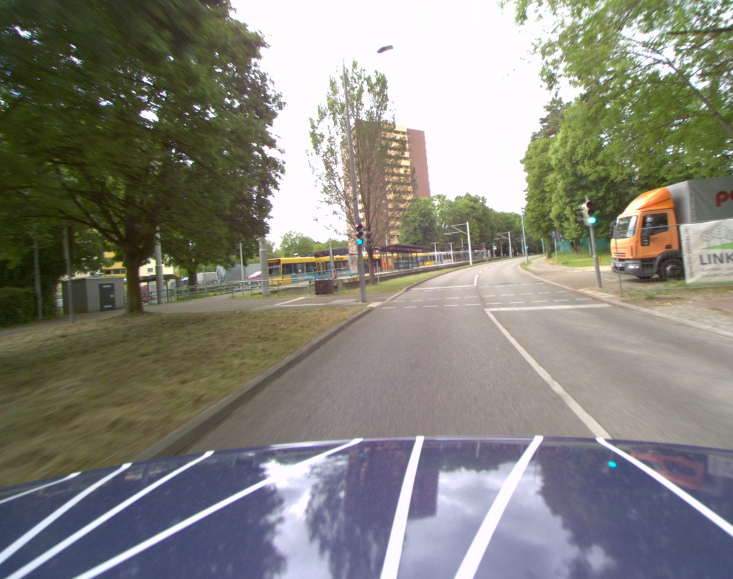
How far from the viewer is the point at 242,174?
11.8 meters

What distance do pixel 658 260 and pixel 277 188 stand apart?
48.3 ft

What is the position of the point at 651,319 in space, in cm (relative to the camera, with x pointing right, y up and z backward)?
(636, -69, -700)

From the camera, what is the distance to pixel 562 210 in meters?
28.2

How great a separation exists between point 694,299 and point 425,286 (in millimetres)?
13904

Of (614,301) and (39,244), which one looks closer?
(614,301)

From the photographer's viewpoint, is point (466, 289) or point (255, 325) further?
point (466, 289)

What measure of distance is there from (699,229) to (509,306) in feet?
17.9

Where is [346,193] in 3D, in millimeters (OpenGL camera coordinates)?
(-991, 5509, -20208)

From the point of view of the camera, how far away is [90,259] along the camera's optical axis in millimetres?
19012

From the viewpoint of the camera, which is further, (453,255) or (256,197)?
(453,255)

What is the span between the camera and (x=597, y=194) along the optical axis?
25743mm

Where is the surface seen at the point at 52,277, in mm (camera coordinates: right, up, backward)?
(-13958, 650, -18467)

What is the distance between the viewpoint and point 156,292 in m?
25.4

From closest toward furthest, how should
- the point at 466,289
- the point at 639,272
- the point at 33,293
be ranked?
the point at 639,272 → the point at 466,289 → the point at 33,293

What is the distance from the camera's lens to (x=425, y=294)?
16365 millimetres

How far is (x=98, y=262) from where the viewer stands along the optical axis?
19390 mm

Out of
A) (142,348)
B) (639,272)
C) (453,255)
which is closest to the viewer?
(142,348)

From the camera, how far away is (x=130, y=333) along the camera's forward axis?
1021cm

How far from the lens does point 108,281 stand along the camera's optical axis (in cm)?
3007

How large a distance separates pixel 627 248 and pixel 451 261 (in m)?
55.4

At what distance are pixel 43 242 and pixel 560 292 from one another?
20.5m

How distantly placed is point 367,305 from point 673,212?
11.5 meters
